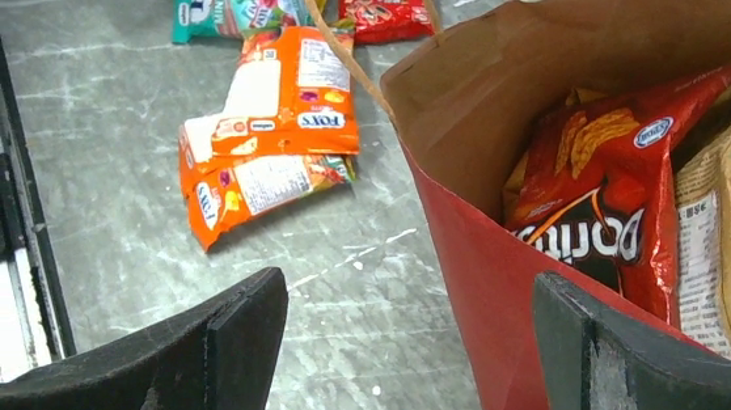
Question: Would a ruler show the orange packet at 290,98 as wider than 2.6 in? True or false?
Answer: true

